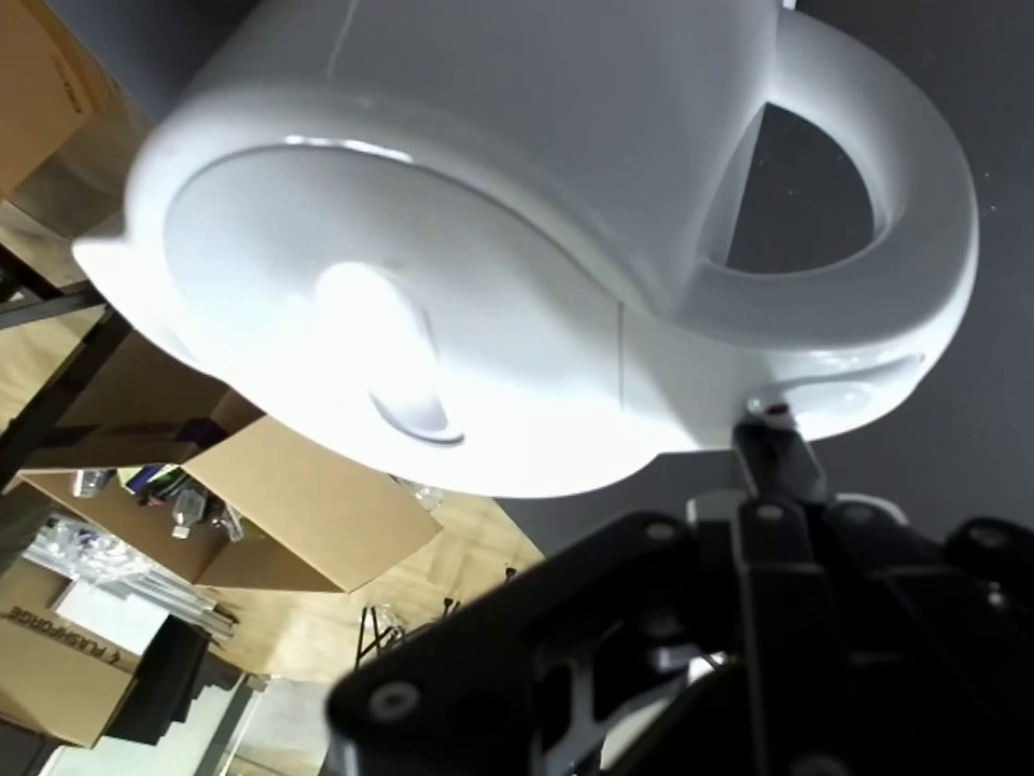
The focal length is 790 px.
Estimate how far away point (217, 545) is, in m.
2.15
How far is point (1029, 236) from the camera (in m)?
0.32
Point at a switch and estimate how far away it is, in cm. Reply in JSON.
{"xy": [822, 400], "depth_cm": 15.4}
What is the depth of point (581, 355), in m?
0.15
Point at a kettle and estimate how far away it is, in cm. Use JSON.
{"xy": [517, 162], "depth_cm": 12.5}
